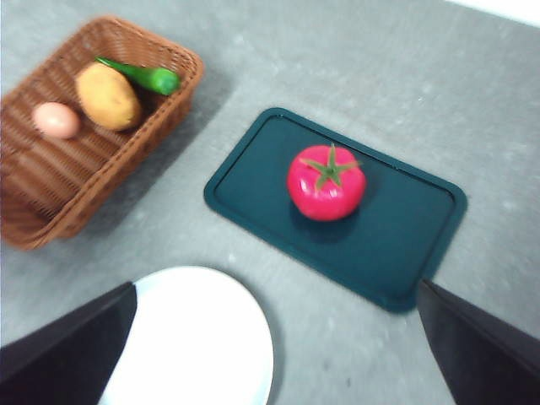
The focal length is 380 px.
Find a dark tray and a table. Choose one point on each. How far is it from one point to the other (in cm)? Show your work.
Dark tray: at (413, 229), depth ≈ 40.9 cm
Table: at (472, 101), depth ≈ 47.6 cm
Gap in the image plane ≈ 18.2 cm
Depth gap = 47.6 - 40.9 = 6.7 cm
Total distance = √(gap in the image plane² + depth gap²) = √(18.2² + 6.7²) = 19.4 cm
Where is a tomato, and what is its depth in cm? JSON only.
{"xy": [326, 182], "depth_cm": 36.9}
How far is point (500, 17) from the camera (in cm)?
52.8
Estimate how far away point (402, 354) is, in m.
0.363
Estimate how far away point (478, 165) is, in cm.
43.9
